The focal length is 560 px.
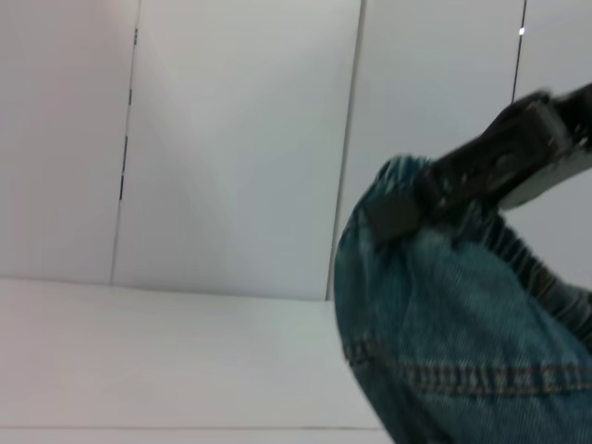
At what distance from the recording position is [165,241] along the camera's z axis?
99.2cm

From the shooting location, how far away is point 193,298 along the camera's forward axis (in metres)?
0.959

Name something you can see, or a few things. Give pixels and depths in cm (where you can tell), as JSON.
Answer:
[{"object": "desk", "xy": [166, 362], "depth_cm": 58.8}, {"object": "raised denim", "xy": [444, 342]}]

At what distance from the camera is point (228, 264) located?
1022 millimetres

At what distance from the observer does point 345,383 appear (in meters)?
0.579

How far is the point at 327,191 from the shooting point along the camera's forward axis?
1.064 meters

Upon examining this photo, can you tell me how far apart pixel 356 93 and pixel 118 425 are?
0.790m

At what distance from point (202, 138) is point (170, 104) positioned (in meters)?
0.076

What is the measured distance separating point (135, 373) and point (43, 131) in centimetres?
55.0

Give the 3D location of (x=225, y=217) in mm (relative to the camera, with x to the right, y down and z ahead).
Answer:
(-118, -14, 1015)

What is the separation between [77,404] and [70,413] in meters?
0.020

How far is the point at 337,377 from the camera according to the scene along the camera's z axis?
598 mm

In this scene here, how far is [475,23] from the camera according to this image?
1.099m

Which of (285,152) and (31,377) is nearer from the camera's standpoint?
(31,377)

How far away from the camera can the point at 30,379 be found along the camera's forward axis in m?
0.495

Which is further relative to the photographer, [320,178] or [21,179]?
[320,178]

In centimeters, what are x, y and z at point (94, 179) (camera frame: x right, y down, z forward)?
(-33.0, -7.7, 95.5)
